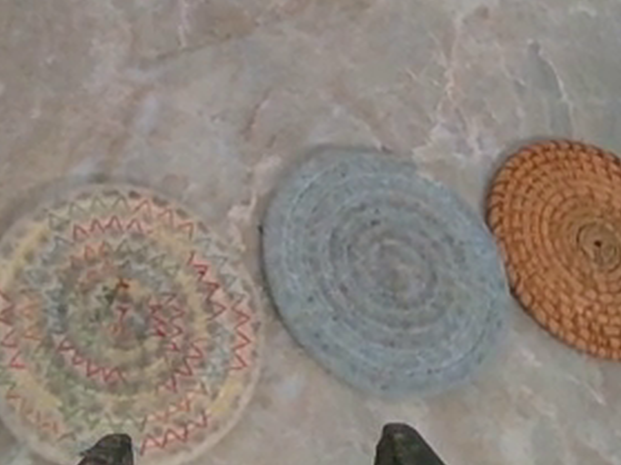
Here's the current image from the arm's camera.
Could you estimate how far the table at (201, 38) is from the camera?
383 millimeters
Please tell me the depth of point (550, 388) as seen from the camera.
372 millimeters
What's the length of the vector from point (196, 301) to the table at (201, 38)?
127 millimeters
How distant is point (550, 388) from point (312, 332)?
108 millimeters
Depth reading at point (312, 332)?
335 millimeters
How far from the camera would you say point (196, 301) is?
322 millimeters
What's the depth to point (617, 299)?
398 millimeters
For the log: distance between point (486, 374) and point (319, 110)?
133 millimeters
